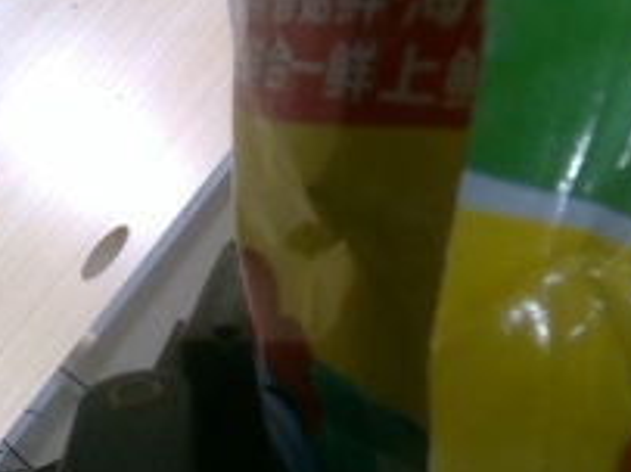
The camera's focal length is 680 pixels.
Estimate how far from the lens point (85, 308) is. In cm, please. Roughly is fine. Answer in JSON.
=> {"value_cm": 56}
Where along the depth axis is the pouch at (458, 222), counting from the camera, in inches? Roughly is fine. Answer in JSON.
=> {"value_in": 2}
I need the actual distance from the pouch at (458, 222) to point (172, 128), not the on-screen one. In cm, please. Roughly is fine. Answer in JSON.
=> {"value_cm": 44}
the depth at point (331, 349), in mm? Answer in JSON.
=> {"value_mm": 64}
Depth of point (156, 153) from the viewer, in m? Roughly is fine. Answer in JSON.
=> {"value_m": 0.48}
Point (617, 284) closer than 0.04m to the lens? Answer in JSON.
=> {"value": false}
